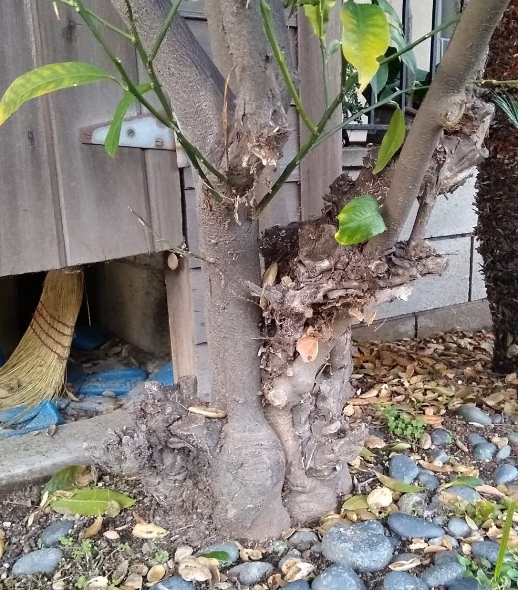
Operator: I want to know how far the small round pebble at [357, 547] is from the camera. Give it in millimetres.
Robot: 1229 mm.
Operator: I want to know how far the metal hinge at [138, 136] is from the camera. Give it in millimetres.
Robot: 1437 mm.
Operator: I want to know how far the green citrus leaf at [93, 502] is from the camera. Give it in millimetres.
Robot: 1345 mm.
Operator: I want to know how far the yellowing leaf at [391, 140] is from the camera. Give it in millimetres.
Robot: 1056 mm.
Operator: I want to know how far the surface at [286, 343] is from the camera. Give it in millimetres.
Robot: 1219 mm.
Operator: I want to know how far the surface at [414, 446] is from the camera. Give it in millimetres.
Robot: 1502 mm.
